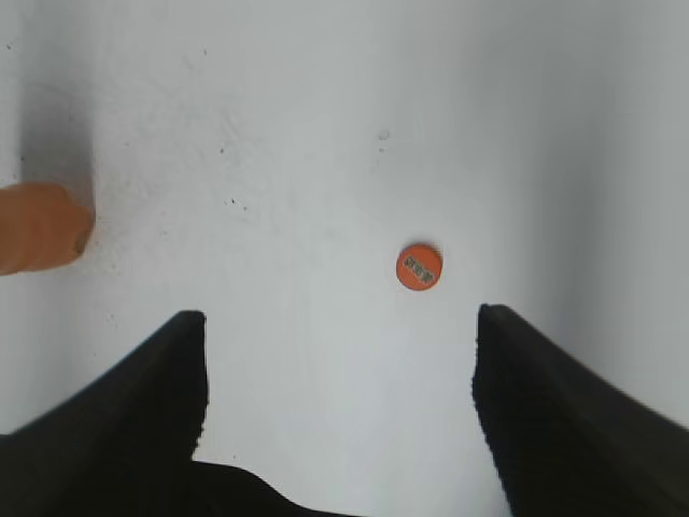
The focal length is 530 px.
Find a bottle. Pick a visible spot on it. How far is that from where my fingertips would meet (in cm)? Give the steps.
Where the fingertips would meet: pixel (341, 349), depth ~ 12.1 cm
Bottle: pixel (44, 226), depth ~ 33.9 cm
Ahead = object depth - fingertip depth = 33.9 - 12.1 = 21.8 cm
Right of the fingertips ~ -19.1 cm
Down from the fingertips ~ -3.3 cm
Total distance = sqrt(ahead**2 + right**2 + down**2) = sqrt(21.8**2 + (-19.1)**2 + (-3.3)**2) = 29.2 cm
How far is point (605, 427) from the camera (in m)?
0.073
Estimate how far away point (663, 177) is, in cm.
31.2
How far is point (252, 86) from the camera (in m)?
0.350
